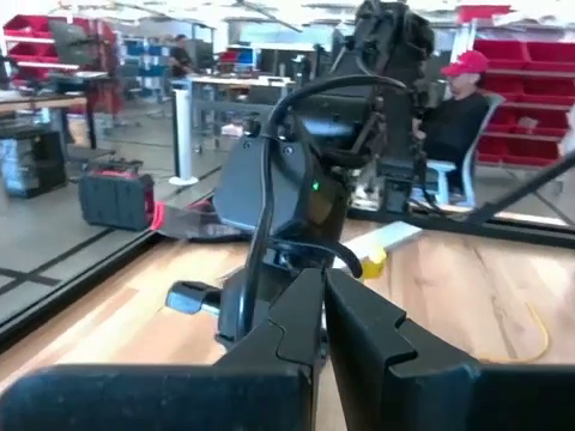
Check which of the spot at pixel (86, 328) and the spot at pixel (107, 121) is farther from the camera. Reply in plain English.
The spot at pixel (107, 121) is farther.
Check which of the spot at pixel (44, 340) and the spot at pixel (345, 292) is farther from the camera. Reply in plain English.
The spot at pixel (44, 340) is farther.
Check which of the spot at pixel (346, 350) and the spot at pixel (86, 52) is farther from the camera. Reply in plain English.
The spot at pixel (86, 52) is farther.
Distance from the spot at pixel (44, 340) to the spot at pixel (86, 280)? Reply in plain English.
They're about 10.3 centimeters apart.
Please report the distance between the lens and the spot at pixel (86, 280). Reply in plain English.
Around 49.0 centimeters.
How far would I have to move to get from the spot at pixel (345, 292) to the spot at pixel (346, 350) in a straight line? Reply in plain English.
I get 1.2 centimeters.
